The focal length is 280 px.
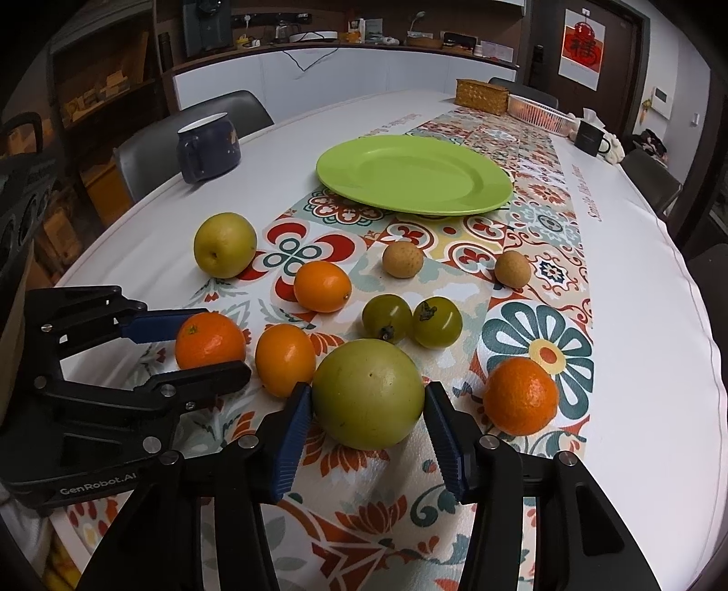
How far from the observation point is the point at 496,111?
64.4 cm

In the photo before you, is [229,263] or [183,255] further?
[183,255]

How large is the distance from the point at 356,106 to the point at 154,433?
77.8 centimetres

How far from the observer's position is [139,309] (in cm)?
12.0

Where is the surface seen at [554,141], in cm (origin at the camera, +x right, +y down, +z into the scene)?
(52.3, -48.1, 54.6)

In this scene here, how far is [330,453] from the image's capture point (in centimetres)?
12.5

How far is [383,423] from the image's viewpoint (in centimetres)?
9.8

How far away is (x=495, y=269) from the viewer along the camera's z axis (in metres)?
0.192

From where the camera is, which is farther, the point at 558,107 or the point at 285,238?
the point at 558,107

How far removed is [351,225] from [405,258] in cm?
7.9

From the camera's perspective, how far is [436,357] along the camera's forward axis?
0.158 m

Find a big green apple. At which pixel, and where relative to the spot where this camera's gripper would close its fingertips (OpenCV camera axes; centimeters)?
(369, 393), offset (-0.1, -0.7, -3.1)

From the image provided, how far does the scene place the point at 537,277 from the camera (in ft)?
0.655

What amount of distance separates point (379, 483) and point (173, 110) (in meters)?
1.147

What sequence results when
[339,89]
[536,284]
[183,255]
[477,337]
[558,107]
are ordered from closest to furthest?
[477,337], [536,284], [183,255], [558,107], [339,89]

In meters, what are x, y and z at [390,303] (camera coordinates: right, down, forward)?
(0.012, -0.005, 0.152)

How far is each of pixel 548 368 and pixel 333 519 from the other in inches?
5.98

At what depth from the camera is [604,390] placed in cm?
13.8
